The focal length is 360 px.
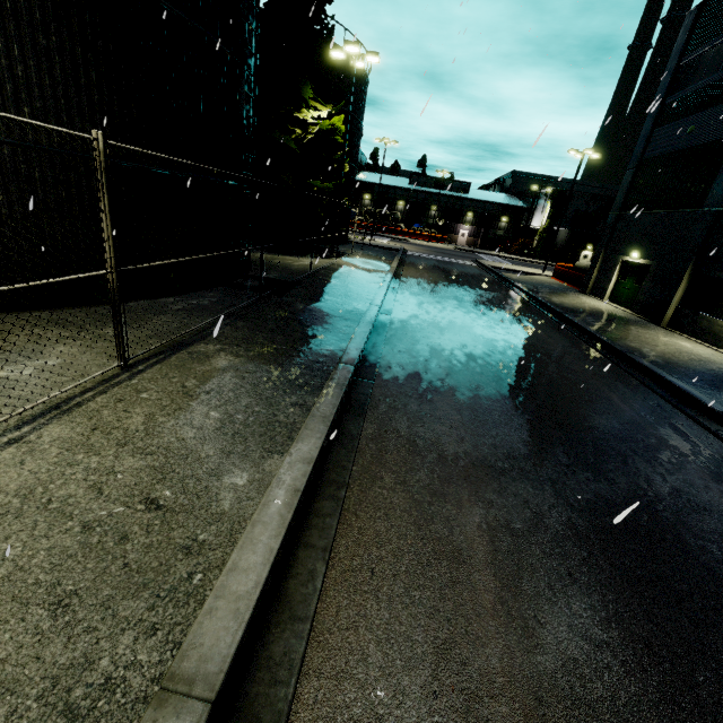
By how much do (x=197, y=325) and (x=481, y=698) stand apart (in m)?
7.15

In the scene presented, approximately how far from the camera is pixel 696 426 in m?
7.19

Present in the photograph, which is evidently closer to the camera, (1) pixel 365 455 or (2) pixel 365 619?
(2) pixel 365 619

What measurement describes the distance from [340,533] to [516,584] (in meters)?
1.67

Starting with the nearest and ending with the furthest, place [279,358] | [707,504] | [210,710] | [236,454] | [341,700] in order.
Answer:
[210,710] < [341,700] < [236,454] < [707,504] < [279,358]

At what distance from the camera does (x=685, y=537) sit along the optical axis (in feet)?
13.8

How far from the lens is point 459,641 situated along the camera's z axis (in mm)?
2762

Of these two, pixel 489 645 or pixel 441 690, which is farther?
pixel 489 645

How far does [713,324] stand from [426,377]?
14.4 meters

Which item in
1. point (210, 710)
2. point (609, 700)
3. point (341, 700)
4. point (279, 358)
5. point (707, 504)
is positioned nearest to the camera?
point (210, 710)

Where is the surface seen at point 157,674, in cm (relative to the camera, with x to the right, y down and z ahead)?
(-138, 212, 244)

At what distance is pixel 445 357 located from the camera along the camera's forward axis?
8.66 meters

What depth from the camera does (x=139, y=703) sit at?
230 centimetres

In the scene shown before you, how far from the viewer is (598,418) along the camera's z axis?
22.4 ft

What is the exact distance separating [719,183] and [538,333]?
445 inches

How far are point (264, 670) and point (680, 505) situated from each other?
5.38m

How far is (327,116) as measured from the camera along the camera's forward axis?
21141 millimetres

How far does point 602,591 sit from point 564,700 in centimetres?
122

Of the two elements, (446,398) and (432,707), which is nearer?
(432,707)

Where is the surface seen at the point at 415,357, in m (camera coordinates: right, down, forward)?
(1.24, -0.09, 8.34)

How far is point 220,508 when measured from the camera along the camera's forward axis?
12.4 feet

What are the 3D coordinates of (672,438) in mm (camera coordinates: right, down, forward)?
(5610, 1395, 6516)

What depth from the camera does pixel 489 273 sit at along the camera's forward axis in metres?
27.7
